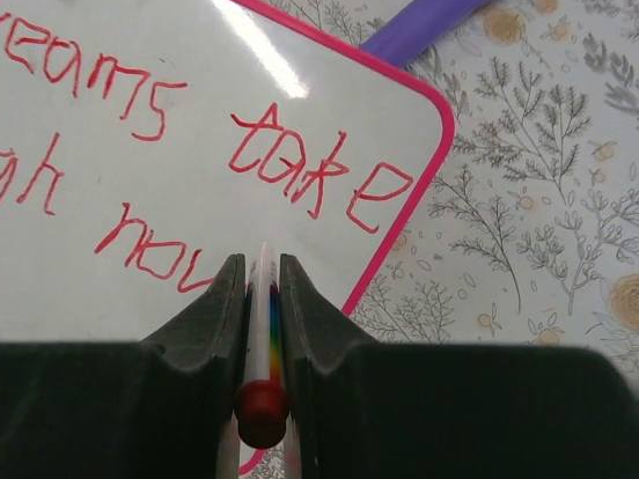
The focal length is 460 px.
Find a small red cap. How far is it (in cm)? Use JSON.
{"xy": [262, 404], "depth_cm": 7.9}
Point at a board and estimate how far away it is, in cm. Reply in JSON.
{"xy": [118, 120], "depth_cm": 24.0}
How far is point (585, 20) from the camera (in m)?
0.346
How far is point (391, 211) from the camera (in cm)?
23.5
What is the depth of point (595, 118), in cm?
33.0
